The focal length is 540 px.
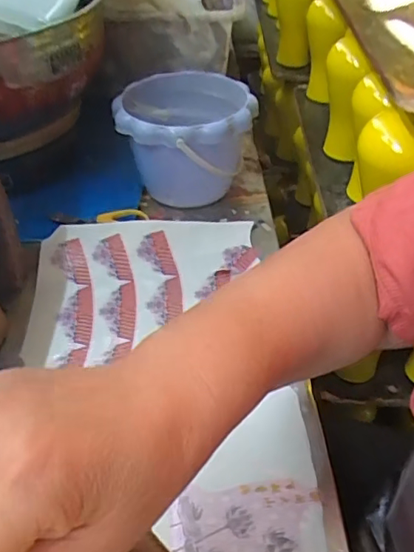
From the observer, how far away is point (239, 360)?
240 mm

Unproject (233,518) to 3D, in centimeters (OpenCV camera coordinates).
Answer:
(1.8, 16.8, 36.3)

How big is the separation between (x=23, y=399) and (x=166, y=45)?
72.0cm

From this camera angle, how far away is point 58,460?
0.166 metres

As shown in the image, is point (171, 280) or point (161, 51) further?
point (161, 51)

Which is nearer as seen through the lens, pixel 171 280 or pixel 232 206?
pixel 171 280

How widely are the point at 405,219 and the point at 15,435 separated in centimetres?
23.1

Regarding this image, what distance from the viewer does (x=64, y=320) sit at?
20.14 inches

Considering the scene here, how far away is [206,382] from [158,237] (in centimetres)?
37.7

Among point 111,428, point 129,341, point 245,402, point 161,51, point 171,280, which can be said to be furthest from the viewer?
point 161,51

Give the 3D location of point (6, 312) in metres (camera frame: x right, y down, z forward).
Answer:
(-0.190, 0.035, 0.507)

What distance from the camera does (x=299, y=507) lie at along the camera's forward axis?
367 millimetres

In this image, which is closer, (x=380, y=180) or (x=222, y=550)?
(x=222, y=550)

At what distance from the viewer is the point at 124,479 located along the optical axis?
0.179 m

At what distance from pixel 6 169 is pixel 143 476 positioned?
20.80 inches

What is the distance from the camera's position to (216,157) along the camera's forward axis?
23.19 inches

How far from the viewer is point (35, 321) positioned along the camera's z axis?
0.509m

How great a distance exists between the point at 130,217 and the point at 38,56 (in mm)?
181

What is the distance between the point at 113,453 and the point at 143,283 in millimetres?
376

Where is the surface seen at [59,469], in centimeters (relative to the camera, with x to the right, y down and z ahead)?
(-4.6, 6.0, 16.5)

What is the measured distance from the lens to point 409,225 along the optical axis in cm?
29.7

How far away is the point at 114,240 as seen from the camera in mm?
581

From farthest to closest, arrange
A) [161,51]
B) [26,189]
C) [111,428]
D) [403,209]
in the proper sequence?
[161,51]
[26,189]
[403,209]
[111,428]
